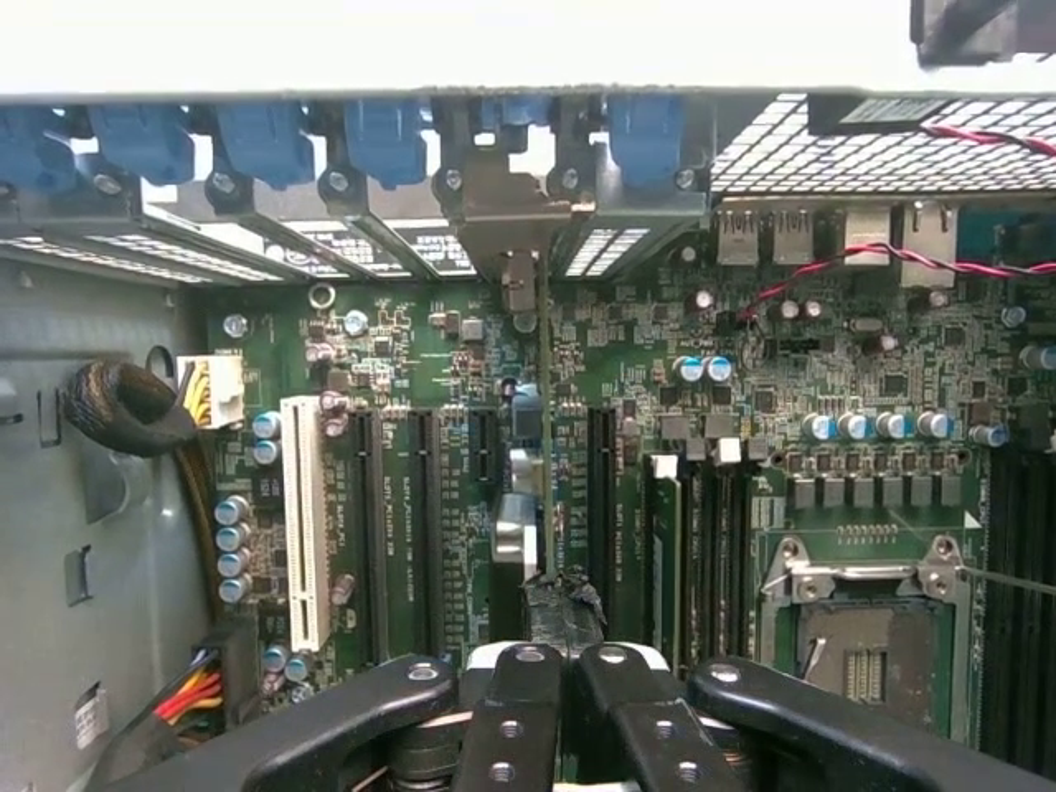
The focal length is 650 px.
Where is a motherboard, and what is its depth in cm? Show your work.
Pixel: (753, 482)
Opposite edges: (218, 456), (985, 495)
Apparent size = √((985 - 218)² + (495 - 456)²) = 768 px
Physical size ≈ 27.2 cm
Distance from the camera = focal length · physical size / apparent size = 650 · 27.2 / 768 = 23.0 cm
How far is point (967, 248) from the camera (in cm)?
21.9
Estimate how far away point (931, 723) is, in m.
0.235
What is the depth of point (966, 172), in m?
0.167
